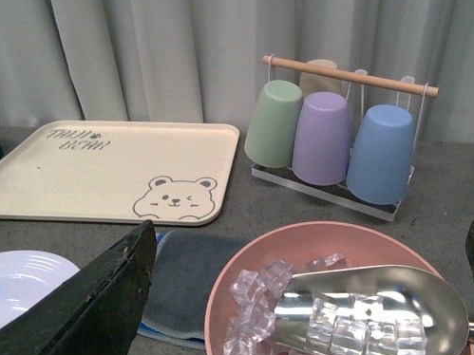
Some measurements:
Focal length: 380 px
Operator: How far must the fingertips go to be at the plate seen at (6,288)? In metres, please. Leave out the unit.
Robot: 0.443
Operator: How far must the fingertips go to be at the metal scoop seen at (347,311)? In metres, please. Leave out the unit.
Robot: 0.234
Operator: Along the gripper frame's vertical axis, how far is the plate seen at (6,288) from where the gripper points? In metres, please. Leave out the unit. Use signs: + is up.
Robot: -0.266
